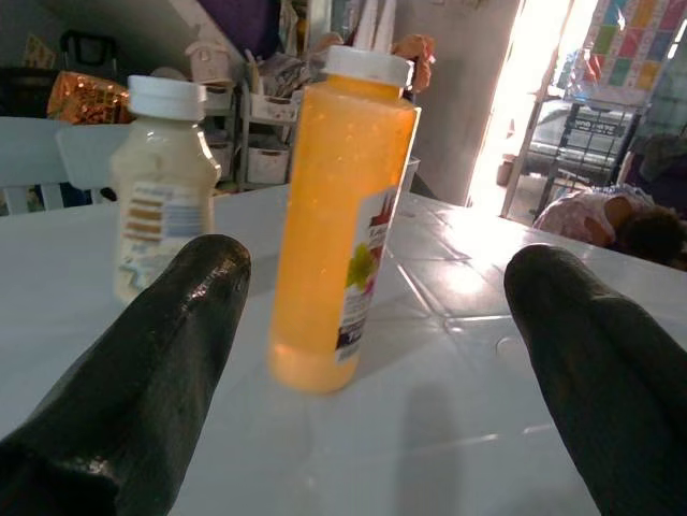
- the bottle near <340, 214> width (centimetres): 4.8
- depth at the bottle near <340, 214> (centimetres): 19.0
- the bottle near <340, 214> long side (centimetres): 16.6
